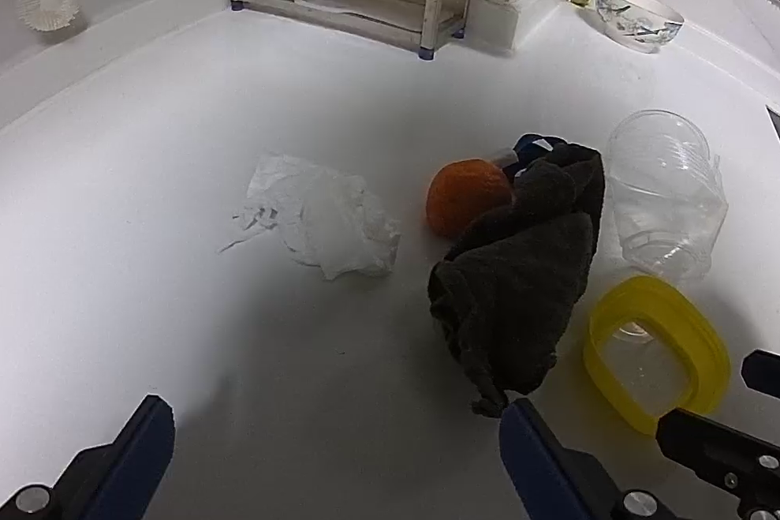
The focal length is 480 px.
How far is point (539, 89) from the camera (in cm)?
34.5
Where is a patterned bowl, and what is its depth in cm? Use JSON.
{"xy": [642, 18], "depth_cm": 40.4}
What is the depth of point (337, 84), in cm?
32.5
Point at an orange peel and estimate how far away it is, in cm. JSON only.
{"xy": [466, 197], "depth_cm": 21.8}
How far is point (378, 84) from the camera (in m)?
0.33
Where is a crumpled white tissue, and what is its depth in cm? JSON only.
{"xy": [319, 219], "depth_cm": 20.9}
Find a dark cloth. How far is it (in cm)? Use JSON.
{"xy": [520, 271], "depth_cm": 16.4}
